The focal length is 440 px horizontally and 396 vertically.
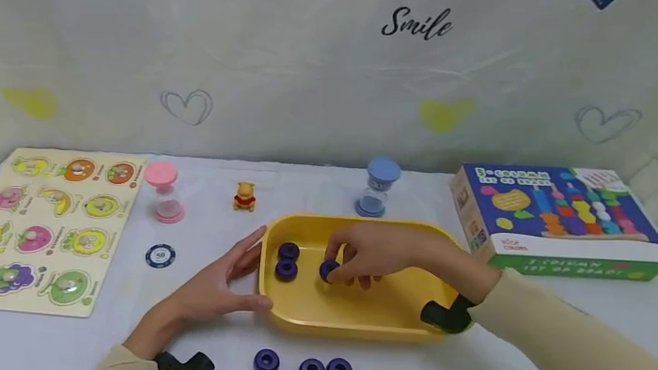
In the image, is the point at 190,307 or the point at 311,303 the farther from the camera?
the point at 311,303

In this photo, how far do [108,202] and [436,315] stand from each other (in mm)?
466

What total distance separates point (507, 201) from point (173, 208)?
1.509 ft

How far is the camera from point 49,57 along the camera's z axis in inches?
21.54

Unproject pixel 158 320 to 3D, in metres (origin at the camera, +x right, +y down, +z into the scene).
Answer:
(-0.180, 0.160, 0.448)

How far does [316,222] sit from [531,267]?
27.8cm

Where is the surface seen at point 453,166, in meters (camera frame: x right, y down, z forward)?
(0.200, -0.033, 0.774)

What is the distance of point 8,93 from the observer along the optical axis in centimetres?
57.6

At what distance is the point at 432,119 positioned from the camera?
2.274ft

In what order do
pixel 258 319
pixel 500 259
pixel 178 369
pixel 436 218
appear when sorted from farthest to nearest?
pixel 436 218
pixel 500 259
pixel 258 319
pixel 178 369

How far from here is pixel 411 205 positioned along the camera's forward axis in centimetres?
68.4

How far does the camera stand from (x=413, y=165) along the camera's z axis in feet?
2.48

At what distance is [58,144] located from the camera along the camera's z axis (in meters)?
0.66

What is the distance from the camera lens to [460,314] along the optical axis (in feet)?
1.47

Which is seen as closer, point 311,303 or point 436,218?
point 311,303

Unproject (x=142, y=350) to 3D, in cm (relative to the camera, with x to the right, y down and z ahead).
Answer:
(-18.9, 18.9, 42.8)

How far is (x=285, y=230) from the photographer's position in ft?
1.88

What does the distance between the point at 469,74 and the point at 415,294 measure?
33.7 centimetres

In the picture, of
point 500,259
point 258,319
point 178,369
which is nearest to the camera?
point 178,369

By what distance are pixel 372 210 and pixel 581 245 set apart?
0.845 feet

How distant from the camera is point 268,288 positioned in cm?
55.2

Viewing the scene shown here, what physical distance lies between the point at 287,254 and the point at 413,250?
19.1 cm

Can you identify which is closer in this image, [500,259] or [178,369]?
[178,369]
